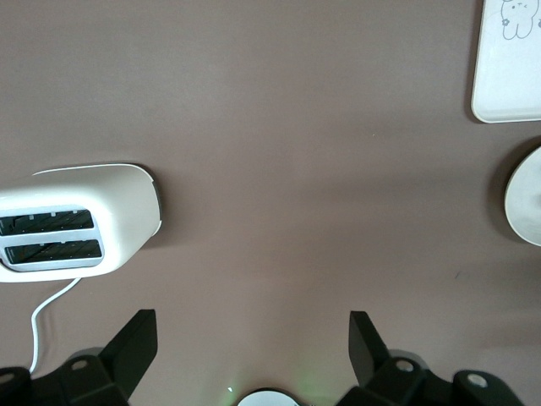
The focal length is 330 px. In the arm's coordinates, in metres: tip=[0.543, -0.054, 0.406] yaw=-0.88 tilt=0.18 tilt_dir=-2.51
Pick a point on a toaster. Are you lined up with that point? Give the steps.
Toaster: at (76, 222)
Going straight down, the gripper lands at: (269, 179)
Offset right in the image ≈ -0.266 m
Offset up in the image ≈ -0.032 m
Image right, in the arm's axes = (cos(yaw), sin(yaw)) = (cos(-0.88), sin(-0.88)) = (0.637, -0.771)
Image up, in the arm's axes = (-sin(yaw), cos(yaw)) = (0.771, 0.637)
Move = offset right × image right + offset up × image up = -0.266 × (0.637, -0.771) + (-0.032) × (0.771, 0.637) = (-0.194, 0.185) m
Target = tip + move = (0.543, -0.054) + (-0.194, 0.185) = (0.349, 0.131) m
Length of the move = √((-0.194)² + 0.185²) = 0.268 m
Lined up (within 0.02 m)? 0.268 ≥ 0.02, so no
